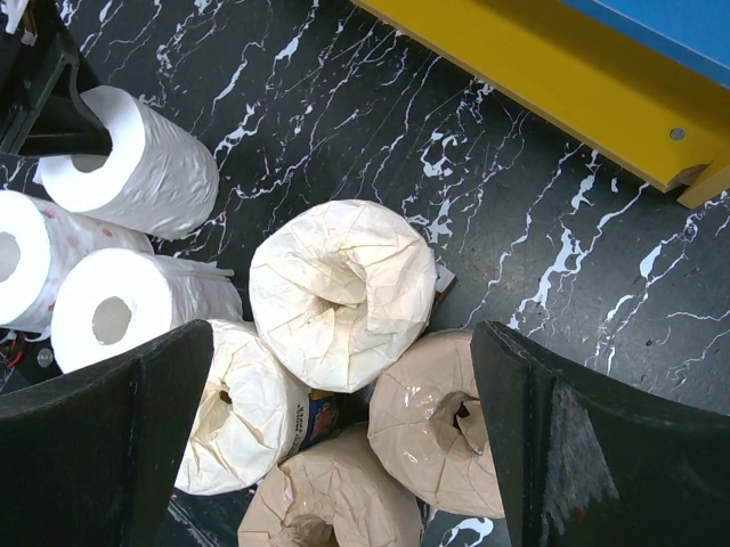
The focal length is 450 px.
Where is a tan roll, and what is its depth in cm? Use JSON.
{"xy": [441, 460], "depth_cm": 24.8}
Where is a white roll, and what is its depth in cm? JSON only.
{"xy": [122, 296], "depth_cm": 32.9}
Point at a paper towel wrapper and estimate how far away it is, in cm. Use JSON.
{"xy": [155, 185], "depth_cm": 35.8}
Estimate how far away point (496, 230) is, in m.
0.365
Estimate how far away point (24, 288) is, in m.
0.337
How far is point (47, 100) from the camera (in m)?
0.295
